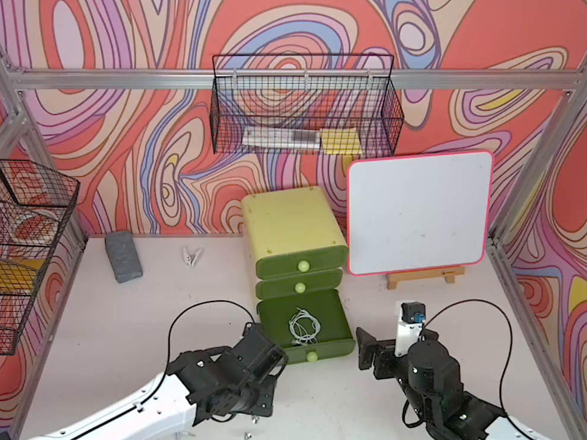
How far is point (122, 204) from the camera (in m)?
1.183
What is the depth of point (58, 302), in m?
1.146
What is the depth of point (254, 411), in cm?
69.5
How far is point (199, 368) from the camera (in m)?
0.555
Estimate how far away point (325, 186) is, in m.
1.149
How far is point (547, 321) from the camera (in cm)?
105.8
